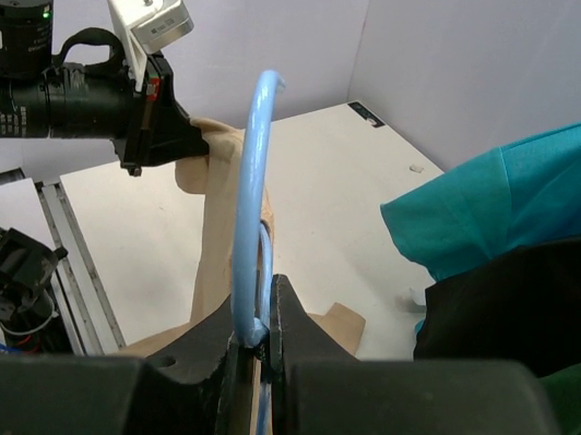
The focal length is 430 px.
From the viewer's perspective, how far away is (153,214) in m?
0.733

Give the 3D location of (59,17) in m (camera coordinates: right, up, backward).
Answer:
(-0.345, 0.299, -0.640)

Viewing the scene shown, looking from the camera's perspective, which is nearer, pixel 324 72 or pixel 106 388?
pixel 106 388

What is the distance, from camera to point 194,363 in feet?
0.238

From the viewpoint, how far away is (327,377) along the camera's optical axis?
4.0cm

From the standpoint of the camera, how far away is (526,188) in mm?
372

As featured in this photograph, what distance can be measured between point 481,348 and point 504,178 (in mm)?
154

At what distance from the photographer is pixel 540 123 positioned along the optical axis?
735 millimetres

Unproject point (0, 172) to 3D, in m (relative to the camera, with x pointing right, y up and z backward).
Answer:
(-0.510, 0.079, -0.741)

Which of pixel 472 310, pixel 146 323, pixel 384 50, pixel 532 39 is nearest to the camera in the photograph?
pixel 472 310

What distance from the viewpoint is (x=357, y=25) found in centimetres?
97.1

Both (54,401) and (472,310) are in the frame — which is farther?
(472,310)

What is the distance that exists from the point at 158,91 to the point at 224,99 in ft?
1.915

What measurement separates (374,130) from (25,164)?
0.717 meters

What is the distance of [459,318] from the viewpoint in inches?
15.17

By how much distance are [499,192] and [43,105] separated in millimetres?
378

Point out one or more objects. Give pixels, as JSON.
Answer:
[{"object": "hanger", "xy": [253, 185]}]

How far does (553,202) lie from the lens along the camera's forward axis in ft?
1.237
